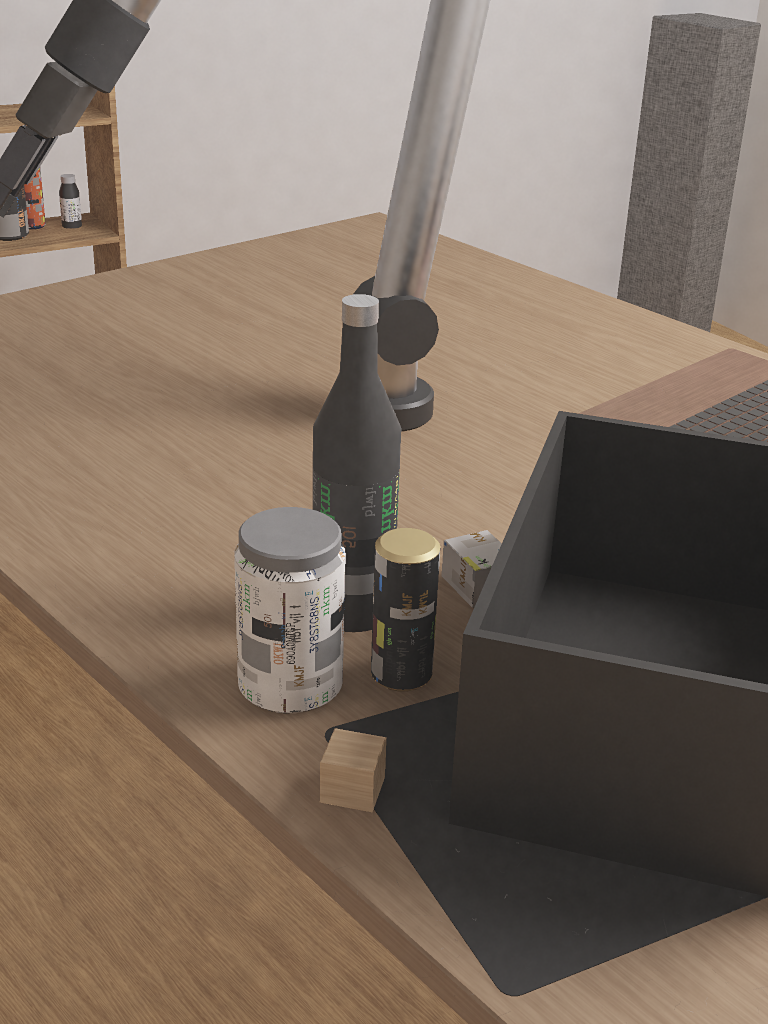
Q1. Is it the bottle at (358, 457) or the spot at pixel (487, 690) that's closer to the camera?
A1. Comparing the bottle at (358, 457) and the spot at pixel (487, 690), the smaller distance from the camera belongs to the spot at pixel (487, 690).

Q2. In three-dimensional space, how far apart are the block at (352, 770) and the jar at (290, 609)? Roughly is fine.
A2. The distance from the block at (352, 770) to the jar at (290, 609) is 137 mm.

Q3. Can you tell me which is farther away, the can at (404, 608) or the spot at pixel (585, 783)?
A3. Comparing the can at (404, 608) with the spot at pixel (585, 783), the object at greater depth is the can at (404, 608).

